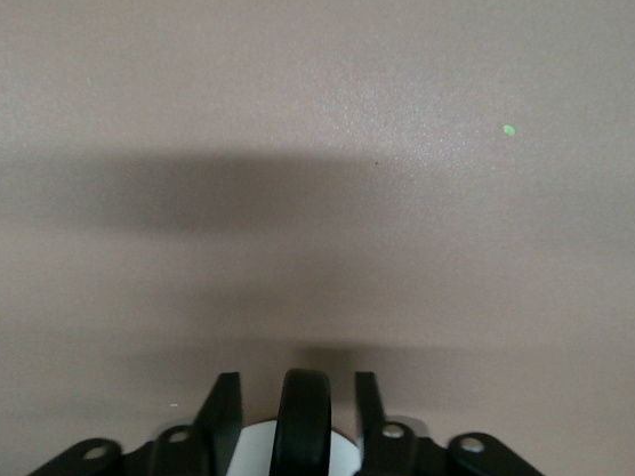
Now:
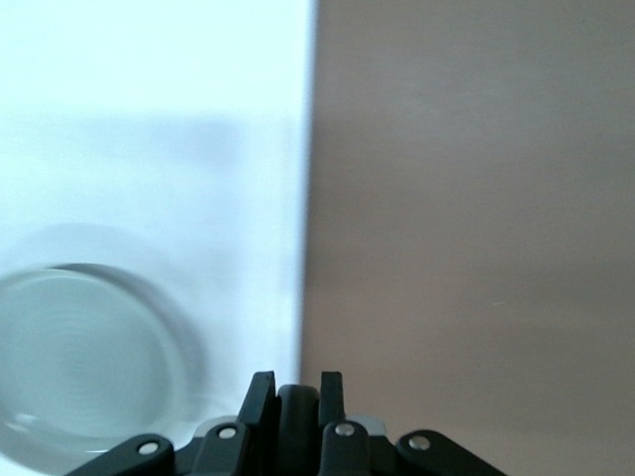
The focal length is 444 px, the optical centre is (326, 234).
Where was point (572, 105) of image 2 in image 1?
[237, 43]
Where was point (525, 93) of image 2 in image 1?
[149, 19]
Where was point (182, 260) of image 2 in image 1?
out of view
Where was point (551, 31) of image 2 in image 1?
out of view
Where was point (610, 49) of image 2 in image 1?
out of view
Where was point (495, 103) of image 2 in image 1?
[95, 38]
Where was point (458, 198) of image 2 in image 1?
[54, 213]
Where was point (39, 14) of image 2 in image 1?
out of view
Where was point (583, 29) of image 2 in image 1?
out of view
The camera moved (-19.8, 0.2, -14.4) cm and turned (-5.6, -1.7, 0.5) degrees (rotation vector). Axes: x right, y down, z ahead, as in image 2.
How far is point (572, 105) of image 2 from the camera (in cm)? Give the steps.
In image 1: (237, 43)
Lens distortion: small
With the camera's turn undone = (237, 43) rotated by (5.6, 1.7, -0.5) degrees = (245, -9)
Shift in x = 245 - 572 = -327 px
Pixels from centre = 245 - 326 = -81 px
Depth = (focal length · move right - pixels from centre · move ahead) / shift = (444 · (-19.8) - (-81) · (-14.4)) / (-327) = (-8791.2 - 1166.4) / (-327) = -9957.6 / (-327) = 30.5 cm
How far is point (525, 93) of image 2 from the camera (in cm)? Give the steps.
In image 1: (149, 19)
Lens distortion: small
With the camera's turn undone = (149, 19) rotated by (5.6, 1.7, -0.5) degrees = (153, -33)
Shift in x = 153 - 525 = -372 px
Pixels from centre = 153 - 326 = -173 px
Depth = (focal length · move right - pixels from centre · move ahead) / shift = (444 · (-19.8) - (-173) · (-14.4)) / (-372) = (-8791.2 - 2491.2) / (-372) = -11282.4 / (-372) = 30.3 cm
